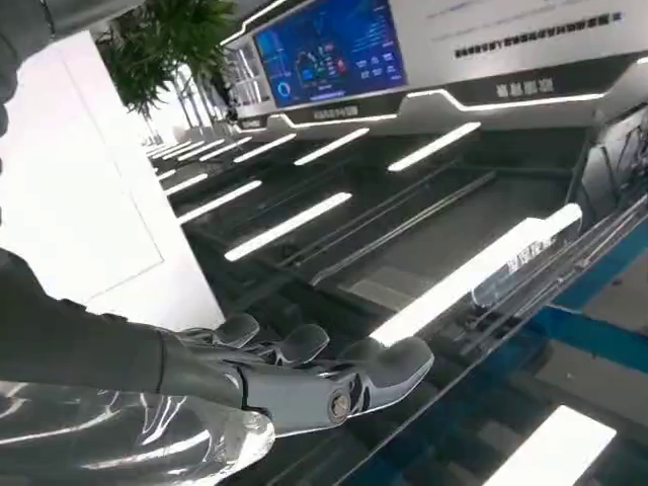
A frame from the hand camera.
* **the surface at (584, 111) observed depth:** 471 centimeters
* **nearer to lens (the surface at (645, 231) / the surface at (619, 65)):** the surface at (645, 231)
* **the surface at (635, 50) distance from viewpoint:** 421 centimeters
